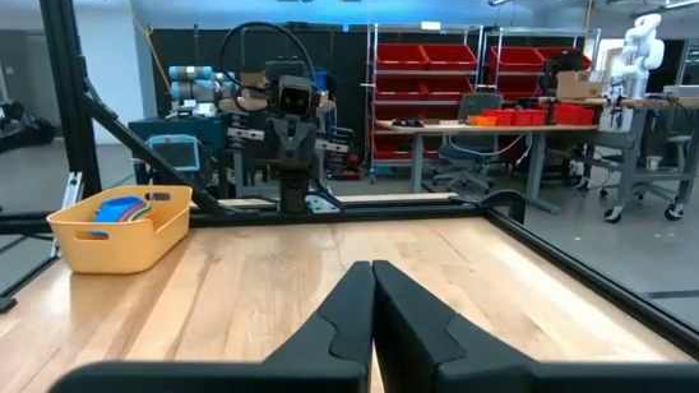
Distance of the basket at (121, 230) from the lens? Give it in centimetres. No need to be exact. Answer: Close to 52 centimetres.
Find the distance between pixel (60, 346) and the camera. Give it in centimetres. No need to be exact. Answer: Looks like 39 centimetres.
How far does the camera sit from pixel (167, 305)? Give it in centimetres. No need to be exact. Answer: Its depth is about 47 centimetres.
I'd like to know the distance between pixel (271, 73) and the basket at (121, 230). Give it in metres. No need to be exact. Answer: Approximately 0.31 metres.
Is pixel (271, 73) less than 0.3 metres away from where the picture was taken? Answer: No.
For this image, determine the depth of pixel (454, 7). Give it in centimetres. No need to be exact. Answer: Close to 495 centimetres.
